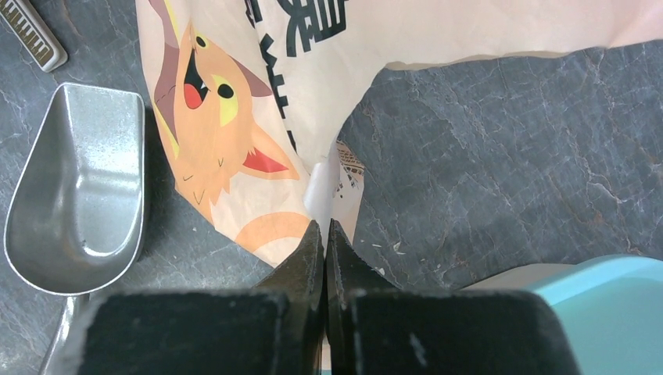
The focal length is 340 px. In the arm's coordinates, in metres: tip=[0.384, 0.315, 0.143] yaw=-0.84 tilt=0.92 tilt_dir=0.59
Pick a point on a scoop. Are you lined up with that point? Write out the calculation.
Scoop: at (77, 207)
Going straight down, the gripper lands at: (299, 213)
Gap right in the image: about -0.165 m
Gap up in the image: about 0.009 m
Image right, in the arm's axes = (cos(yaw), sin(yaw)) = (cos(-0.84), sin(-0.84)) = (0.667, -0.745)
Image up, in the arm's axes = (-sin(yaw), cos(yaw)) = (0.745, 0.667)
Move = gap right * image right + gap up * image up = -0.165 * (0.667, -0.745) + 0.009 * (0.745, 0.667) = (-0.103, 0.129) m
Goal = tip + move = (0.384, 0.315) + (-0.103, 0.129) = (0.281, 0.444) m
Length of the move = sqrt((-0.103)^2 + 0.129^2) = 0.165 m
Lined up (within 0.02 m)? 0.165 >= 0.02, so no
